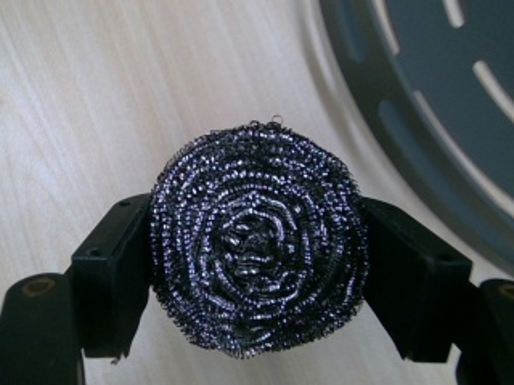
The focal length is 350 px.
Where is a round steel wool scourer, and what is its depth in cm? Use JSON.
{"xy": [259, 231], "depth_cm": 8.0}
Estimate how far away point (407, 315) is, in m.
0.072
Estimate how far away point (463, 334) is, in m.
0.065
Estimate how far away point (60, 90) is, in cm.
17.3
